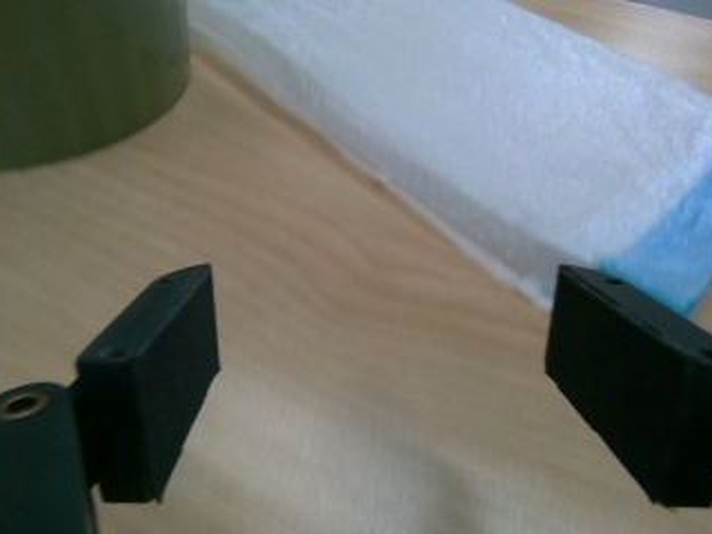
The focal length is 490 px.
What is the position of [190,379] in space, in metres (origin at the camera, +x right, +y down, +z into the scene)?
(-0.029, 0.020, 0.084)

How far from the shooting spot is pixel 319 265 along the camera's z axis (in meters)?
0.176

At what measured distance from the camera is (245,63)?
276mm

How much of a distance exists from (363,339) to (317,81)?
17.1cm

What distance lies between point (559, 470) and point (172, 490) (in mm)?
103

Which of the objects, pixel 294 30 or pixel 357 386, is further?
pixel 294 30

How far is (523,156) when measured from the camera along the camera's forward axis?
0.234 m

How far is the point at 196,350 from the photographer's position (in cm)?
8.7

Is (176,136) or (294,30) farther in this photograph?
(294,30)

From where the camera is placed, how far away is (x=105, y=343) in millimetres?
68

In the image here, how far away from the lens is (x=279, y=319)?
158mm

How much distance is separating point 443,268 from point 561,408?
6.1cm

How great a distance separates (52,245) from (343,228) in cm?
10.7

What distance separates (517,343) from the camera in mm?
161

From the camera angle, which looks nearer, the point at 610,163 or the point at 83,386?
the point at 83,386

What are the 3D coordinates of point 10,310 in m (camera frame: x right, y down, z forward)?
(-0.111, 0.014, 0.150)

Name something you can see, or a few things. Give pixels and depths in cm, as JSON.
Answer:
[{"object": "bucket", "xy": [12, 76], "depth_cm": 17.3}]

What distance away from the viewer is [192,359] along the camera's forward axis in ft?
0.280
